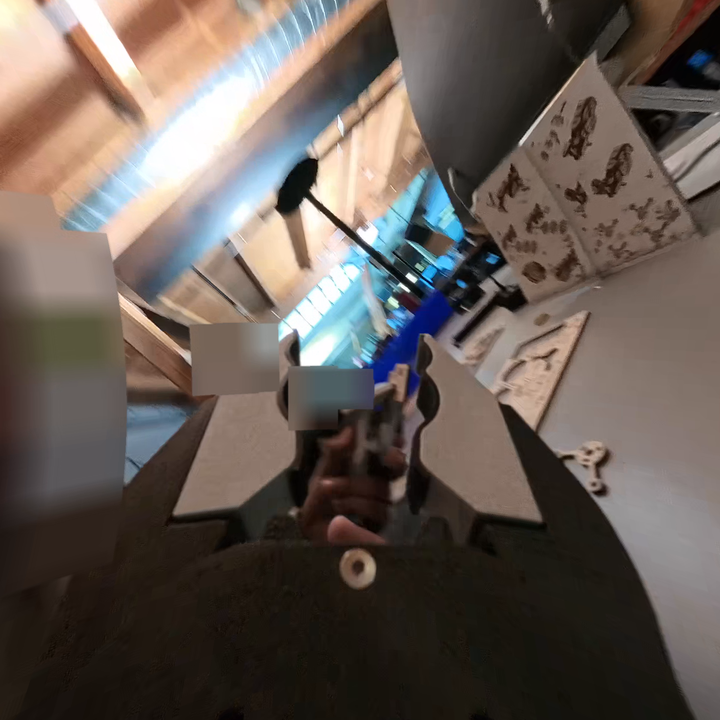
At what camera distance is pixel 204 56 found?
2.29 metres

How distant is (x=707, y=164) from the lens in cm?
29.2

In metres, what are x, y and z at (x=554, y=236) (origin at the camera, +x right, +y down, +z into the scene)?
(0.212, -0.134, 0.329)

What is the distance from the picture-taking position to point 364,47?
8.736ft

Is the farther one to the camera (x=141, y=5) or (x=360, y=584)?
(x=141, y=5)

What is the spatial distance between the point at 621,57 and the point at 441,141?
262 millimetres

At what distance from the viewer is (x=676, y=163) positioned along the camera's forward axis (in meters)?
0.35

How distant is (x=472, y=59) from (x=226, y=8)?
3.28 metres

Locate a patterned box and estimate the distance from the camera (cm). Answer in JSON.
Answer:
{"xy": [584, 203], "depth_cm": 29.1}

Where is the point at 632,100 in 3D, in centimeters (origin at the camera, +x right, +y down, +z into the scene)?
(25.4, -24.2, 28.2)

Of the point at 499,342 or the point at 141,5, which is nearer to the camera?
the point at 499,342

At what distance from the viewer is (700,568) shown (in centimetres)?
10.1

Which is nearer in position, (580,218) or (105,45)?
(580,218)

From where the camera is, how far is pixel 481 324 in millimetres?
617

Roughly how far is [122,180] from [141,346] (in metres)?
1.03

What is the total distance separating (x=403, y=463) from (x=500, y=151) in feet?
1.25

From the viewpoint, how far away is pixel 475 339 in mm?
581

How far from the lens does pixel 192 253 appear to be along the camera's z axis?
2370 millimetres
